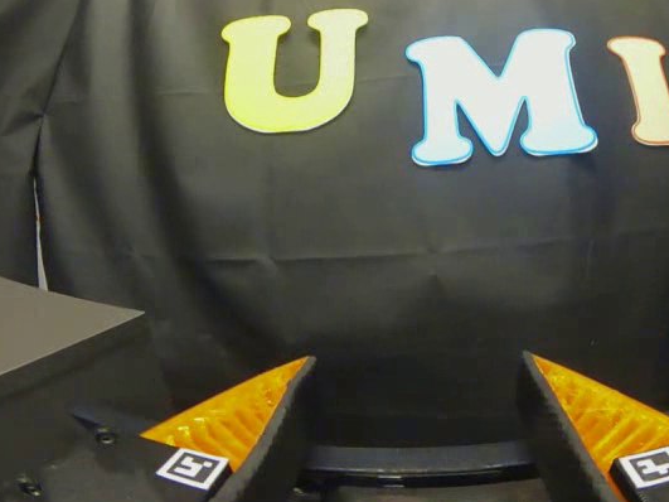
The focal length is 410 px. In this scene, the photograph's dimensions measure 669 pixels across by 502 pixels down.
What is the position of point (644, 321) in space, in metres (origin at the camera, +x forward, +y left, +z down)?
(0.674, -0.627, 0.193)

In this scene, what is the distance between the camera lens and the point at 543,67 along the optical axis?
63.7 centimetres

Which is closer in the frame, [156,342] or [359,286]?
[359,286]

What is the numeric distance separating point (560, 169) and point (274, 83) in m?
0.595

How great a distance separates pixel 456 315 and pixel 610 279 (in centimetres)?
31.7

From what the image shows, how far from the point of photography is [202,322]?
827 millimetres

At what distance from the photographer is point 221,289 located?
31.62 inches

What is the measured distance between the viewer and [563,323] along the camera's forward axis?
687 mm

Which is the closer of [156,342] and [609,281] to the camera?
[609,281]

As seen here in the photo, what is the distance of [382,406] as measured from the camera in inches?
30.56

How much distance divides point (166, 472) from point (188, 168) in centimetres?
79.6

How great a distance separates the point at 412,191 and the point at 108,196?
25.14 inches

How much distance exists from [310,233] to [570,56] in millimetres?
658

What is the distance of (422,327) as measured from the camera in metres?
0.732

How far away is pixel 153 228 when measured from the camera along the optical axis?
2.650 ft

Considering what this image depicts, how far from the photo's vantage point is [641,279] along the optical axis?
661 millimetres

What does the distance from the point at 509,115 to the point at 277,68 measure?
1.567 ft

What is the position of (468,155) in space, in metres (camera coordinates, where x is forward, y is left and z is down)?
(0.689, -0.235, -0.194)

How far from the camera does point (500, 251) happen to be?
687 mm

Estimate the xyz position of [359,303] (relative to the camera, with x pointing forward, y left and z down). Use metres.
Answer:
(0.750, -0.043, 0.110)
